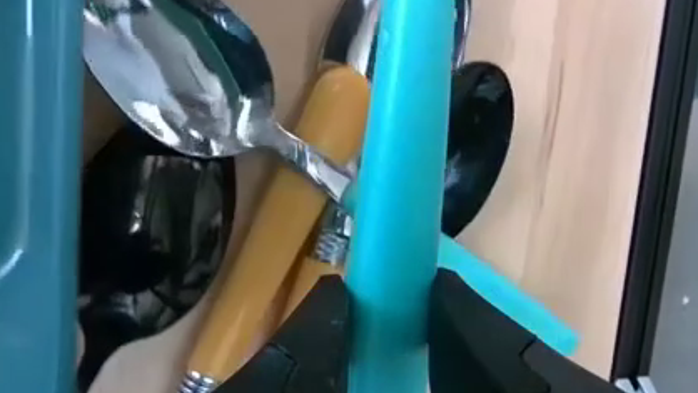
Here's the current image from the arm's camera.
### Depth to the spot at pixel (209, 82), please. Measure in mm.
137

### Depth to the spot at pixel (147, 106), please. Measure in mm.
131

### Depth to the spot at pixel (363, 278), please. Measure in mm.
93

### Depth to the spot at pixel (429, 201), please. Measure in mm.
93

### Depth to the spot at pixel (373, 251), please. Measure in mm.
92

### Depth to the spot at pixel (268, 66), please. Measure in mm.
142

